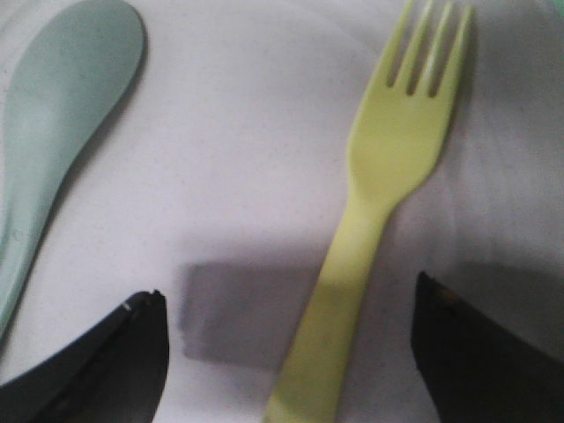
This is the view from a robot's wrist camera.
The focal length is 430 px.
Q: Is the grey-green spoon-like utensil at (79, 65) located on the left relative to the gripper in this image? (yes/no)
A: Yes.
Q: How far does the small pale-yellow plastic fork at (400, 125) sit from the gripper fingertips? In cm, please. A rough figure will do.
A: 6
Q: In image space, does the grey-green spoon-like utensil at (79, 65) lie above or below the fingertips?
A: Above.
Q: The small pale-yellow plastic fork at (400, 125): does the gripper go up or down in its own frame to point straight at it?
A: up
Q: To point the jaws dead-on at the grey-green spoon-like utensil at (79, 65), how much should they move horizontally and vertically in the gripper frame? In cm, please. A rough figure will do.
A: 6 to the left, 6 up
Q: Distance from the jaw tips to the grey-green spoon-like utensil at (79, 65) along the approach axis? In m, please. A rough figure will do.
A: 0.04
